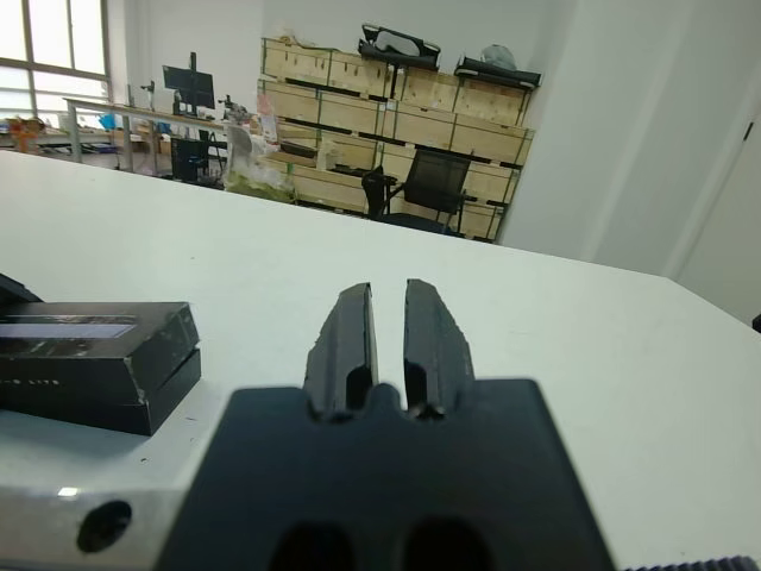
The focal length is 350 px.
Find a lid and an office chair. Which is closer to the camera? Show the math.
Lid: pixel (96, 331), depth: about 16.6 cm
Office chair: pixel (426, 184), depth: about 254.6 cm
Comparison: 16.6 < 254.6
Closer: lid
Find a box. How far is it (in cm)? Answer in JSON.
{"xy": [111, 393], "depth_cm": 15.6}
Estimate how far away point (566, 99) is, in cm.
228.3
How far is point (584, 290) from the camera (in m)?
0.540
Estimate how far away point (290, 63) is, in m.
2.733
